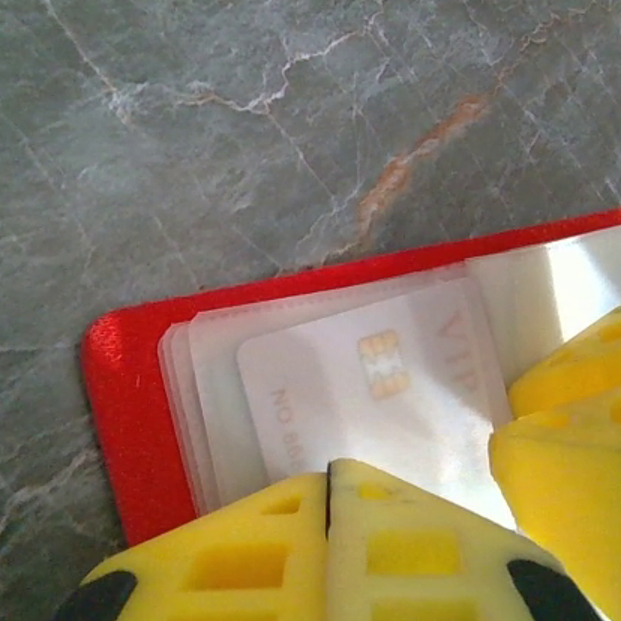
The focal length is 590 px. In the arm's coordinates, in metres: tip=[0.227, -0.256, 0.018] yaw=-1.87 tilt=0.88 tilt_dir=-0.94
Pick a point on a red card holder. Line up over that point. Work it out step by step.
Red card holder: pixel (135, 414)
Spot straight below the gripper: (304, 490)
Error right in the picture ~ -0.029 m
Error up in the picture ~ 0.013 m
Picture right, in the arm's axes = (cos(yaw), sin(yaw)) = (cos(-1.87), sin(-1.87)) = (-0.295, -0.956)
Picture up, in the arm's axes = (-sin(yaw), cos(yaw)) = (0.956, -0.295)
Move = error right * picture right + error up * picture up = -0.029 * (-0.295, -0.956) + 0.013 * (0.956, -0.295) = (0.021, 0.024) m
Target = tip + move = (0.227, -0.256) + (0.021, 0.024) = (0.248, -0.232) m
Length of the move = sqrt(0.021**2 + 0.024**2) = 0.032 m
Lined up before the move (within 0.02 m)? 0.032 >= 0.02, so no
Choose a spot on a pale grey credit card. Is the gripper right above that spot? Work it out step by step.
Pale grey credit card: pixel (353, 398)
Spot straight below the gripper: (304, 490)
Error right in the picture ~ 0.011 m
Error up in the picture ~ 0.016 m
Picture right, in the arm's axes = (cos(yaw), sin(yaw)) = (cos(-1.87), sin(-1.87)) = (-0.295, -0.956)
Picture up, in the arm's axes = (-sin(yaw), cos(yaw)) = (0.956, -0.295)
Move = error right * picture right + error up * picture up = 0.011 * (-0.295, -0.956) + 0.016 * (0.956, -0.295) = (0.012, -0.015) m
Target = tip + move = (0.227, -0.256) + (0.012, -0.015) = (0.239, -0.271) m
Length of the move = sqrt(0.012**2 + (-0.015)**2) = 0.019 m
Lined up (within 0.02 m)? 0.019 < 0.02, so yes
